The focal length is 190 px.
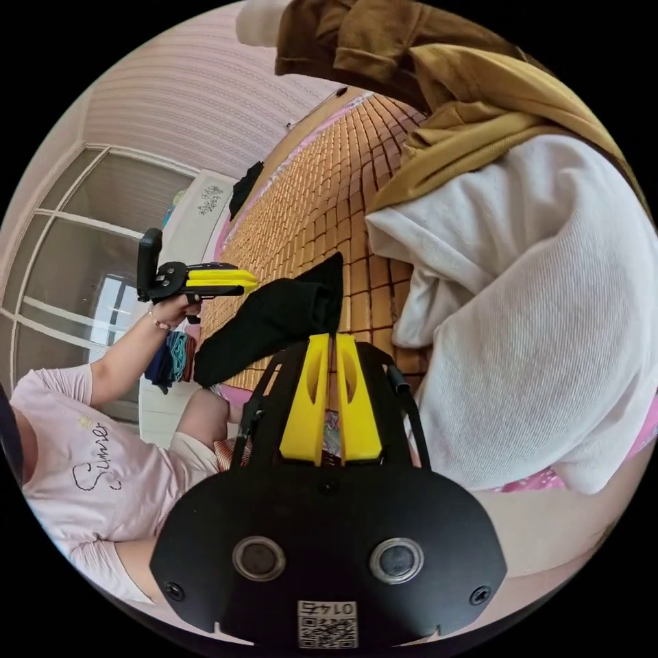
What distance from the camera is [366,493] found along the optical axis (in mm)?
42

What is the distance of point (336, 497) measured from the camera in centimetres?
4.2

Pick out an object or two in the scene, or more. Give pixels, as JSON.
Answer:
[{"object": "brown garment", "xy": [480, 89]}, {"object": "white garment", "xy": [541, 309]}, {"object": "mat", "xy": [322, 192]}, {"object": "black pants", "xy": [274, 319]}]
